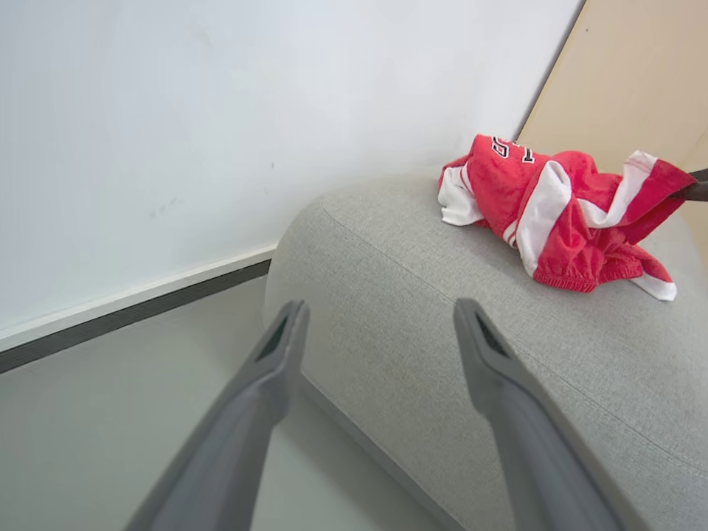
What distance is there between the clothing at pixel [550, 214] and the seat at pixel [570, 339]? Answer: 12.3 centimetres
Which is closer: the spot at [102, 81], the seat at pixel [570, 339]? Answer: the seat at pixel [570, 339]
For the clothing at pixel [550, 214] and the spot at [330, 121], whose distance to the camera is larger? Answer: the spot at [330, 121]
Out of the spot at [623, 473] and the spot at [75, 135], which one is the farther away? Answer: the spot at [75, 135]
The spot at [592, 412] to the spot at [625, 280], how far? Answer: 19.8 centimetres
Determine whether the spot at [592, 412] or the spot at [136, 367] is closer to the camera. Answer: the spot at [592, 412]
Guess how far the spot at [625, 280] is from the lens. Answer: 40.6 centimetres
